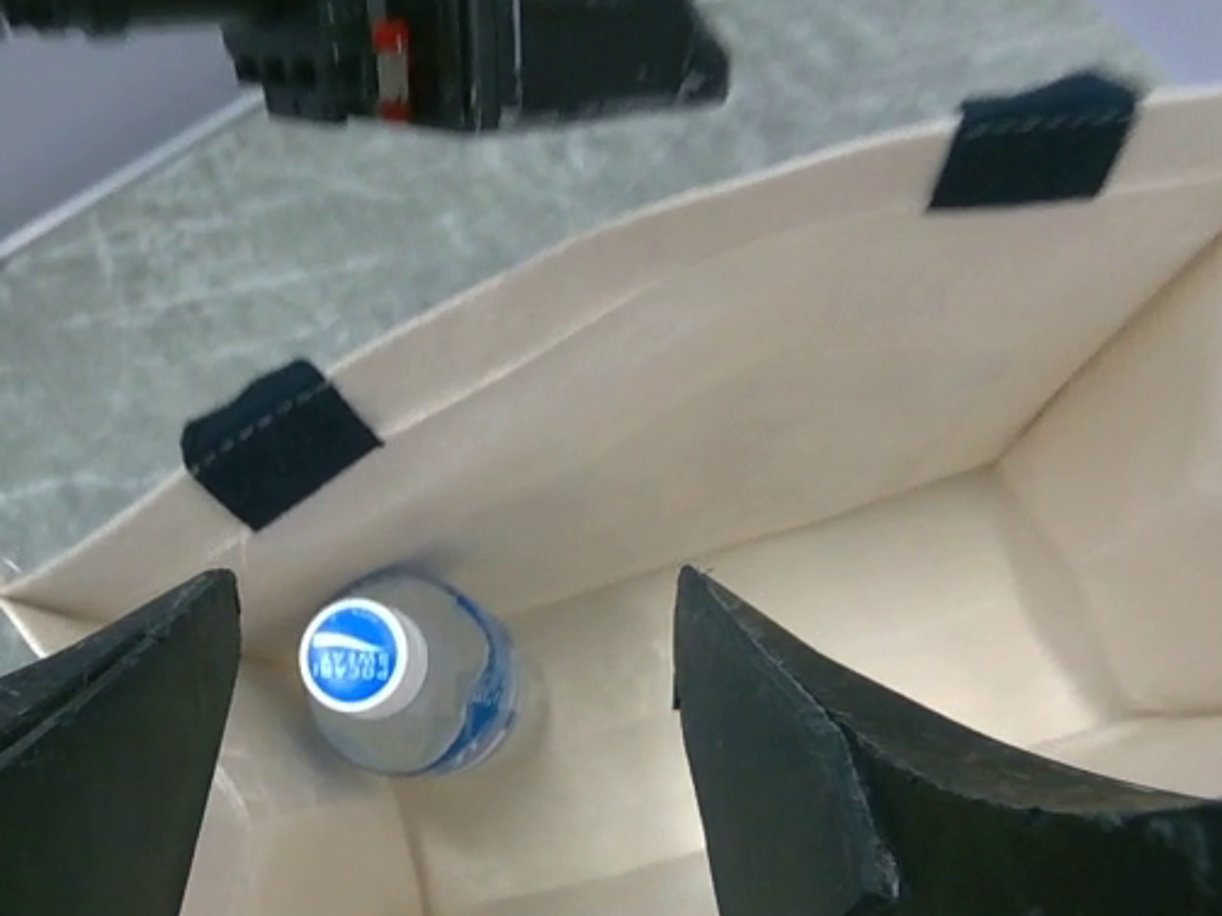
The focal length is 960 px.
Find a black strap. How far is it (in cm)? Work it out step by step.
Location: (268, 448)
Edge pixels: (206, 490), (338, 396)
Apparent span = sqrt((338 - 206)**2 + (490 - 396)**2) = 162 px
Physical span ~ 3.7 cm
Distance from the camera = focal length * physical span / apparent span = 960 * 3.7 / 162 = 21.9 cm
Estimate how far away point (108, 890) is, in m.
0.099
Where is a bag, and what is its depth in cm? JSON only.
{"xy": [907, 382], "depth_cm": 31.3}
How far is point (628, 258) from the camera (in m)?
0.225
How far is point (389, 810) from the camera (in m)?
0.371
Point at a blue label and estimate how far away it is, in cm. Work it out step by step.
Location: (351, 654)
Edge pixels: (319, 620), (384, 686)
Apparent span = sqrt((384 - 319)**2 + (686 - 620)**2) = 93 px
Physical span ~ 2.5 cm
Distance from the camera = focal length * physical span / apparent span = 960 * 2.5 / 93 = 25.8 cm
